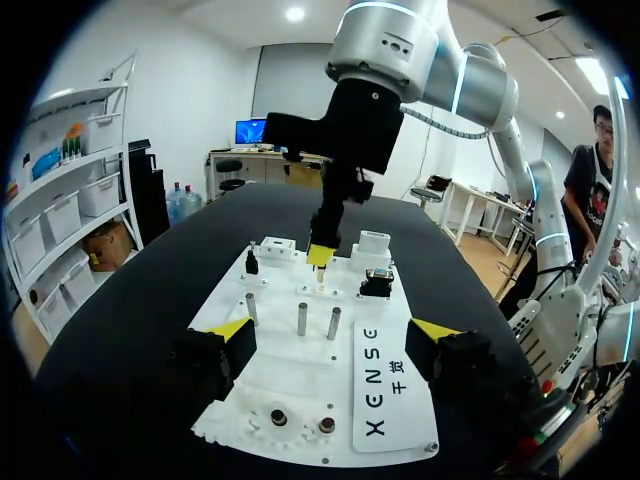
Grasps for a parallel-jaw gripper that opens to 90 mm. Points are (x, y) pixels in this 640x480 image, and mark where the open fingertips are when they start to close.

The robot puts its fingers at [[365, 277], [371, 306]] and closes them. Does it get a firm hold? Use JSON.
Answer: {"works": true}

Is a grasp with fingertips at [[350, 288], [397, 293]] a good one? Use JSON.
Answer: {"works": true}

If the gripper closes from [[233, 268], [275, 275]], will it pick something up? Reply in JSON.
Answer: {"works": true}

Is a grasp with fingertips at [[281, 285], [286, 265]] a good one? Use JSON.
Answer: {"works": false, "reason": "misses"}

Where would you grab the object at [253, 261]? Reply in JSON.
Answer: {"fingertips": [[231, 269], [276, 275]]}

